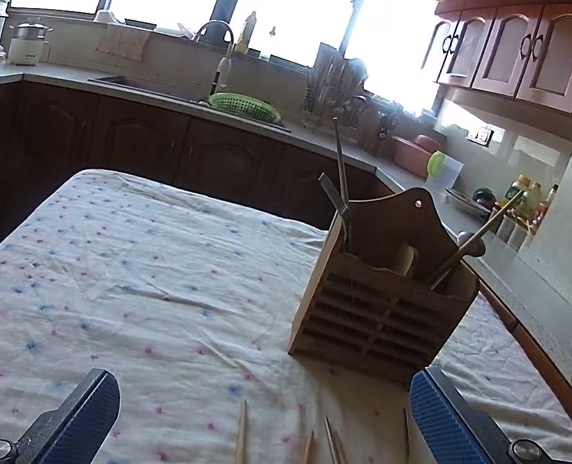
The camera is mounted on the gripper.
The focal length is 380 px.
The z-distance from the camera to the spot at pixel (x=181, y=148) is 1.32 m.
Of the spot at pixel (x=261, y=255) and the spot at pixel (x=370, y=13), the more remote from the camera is the spot at pixel (x=370, y=13).
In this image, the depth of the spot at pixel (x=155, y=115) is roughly 1.26 m.
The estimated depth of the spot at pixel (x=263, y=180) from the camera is 1.41 m.
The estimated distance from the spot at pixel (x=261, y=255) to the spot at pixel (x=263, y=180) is 0.92 m.
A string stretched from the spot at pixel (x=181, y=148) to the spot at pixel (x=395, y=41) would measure 1.40 m.
